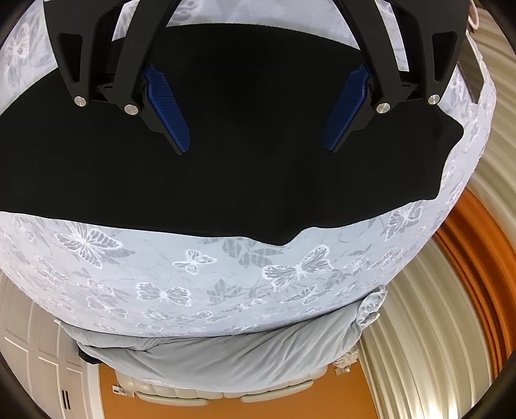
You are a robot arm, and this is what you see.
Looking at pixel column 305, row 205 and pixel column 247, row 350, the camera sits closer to pixel column 305, row 205.
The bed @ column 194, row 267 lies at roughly 31 cm from the camera.
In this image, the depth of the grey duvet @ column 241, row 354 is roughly 60 cm.
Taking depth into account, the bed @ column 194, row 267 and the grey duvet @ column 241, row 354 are 57 cm apart.
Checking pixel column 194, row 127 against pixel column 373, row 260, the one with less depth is pixel column 194, row 127.
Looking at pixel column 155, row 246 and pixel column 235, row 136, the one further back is pixel column 155, row 246.
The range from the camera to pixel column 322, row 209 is 24 cm.
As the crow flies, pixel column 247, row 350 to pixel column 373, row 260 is 57 cm.
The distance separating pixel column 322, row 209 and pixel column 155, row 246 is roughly 23 cm.
